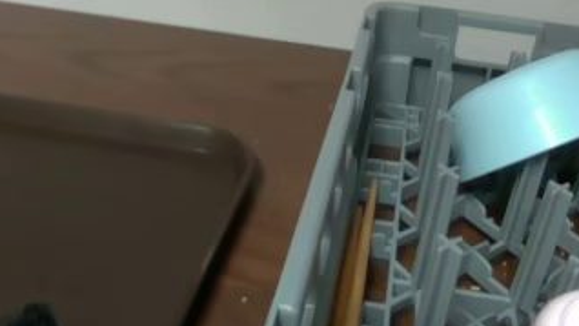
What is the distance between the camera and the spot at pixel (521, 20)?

Close to 0.433m.

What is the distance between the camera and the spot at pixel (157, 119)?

Close to 0.459m.

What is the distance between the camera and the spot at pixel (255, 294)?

Close to 0.332m.

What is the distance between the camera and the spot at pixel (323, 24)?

Close to 0.614m.

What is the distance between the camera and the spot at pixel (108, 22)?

Close to 0.647m.

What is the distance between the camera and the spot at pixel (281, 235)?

Close to 0.372m.

